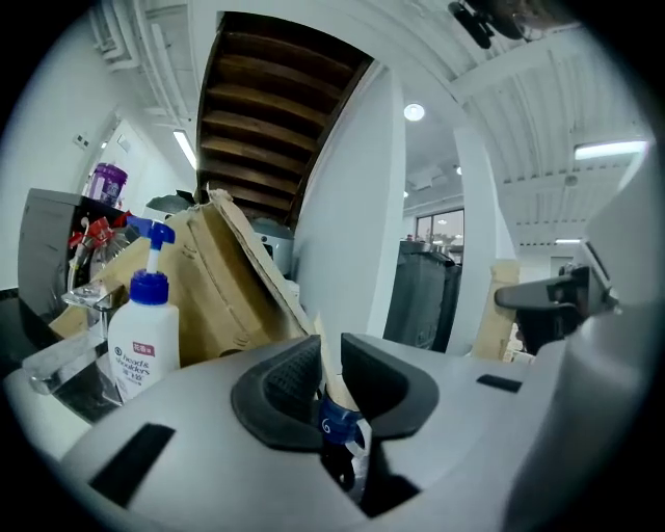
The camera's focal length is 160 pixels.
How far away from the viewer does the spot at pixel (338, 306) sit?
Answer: About 0.781 m.
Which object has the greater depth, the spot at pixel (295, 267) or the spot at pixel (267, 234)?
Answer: Probably the spot at pixel (295, 267).
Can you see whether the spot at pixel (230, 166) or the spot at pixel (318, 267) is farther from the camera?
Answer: It would be the spot at pixel (230, 166).
